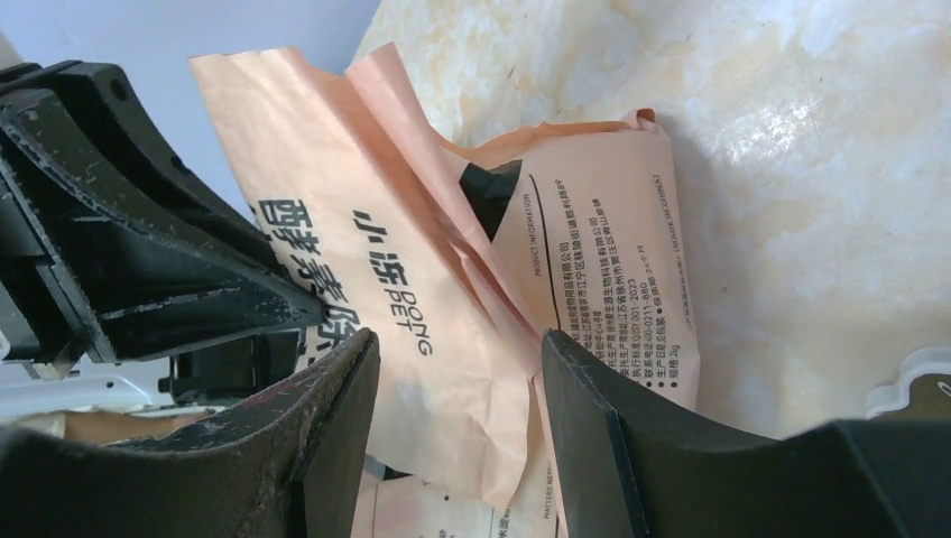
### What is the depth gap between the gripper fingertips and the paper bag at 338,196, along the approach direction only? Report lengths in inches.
1.6 in.

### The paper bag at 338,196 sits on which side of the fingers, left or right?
Left.

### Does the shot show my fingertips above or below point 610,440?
Above.

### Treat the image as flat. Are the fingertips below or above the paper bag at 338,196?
Below.

